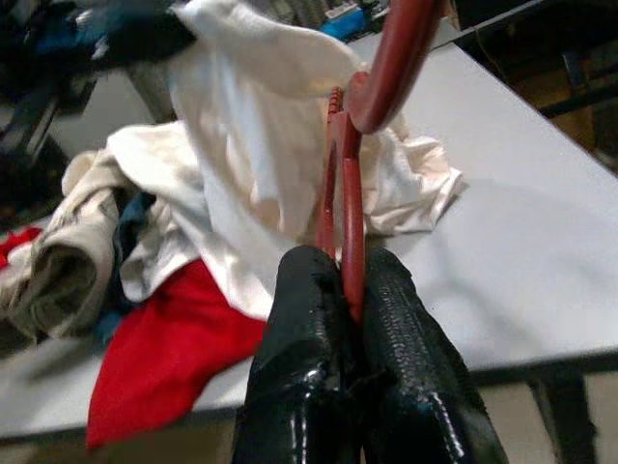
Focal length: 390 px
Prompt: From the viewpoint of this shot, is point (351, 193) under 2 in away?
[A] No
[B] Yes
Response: A

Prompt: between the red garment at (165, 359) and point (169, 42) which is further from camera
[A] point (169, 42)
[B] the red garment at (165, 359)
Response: B

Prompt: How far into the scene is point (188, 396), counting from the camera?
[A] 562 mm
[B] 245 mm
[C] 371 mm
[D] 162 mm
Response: B

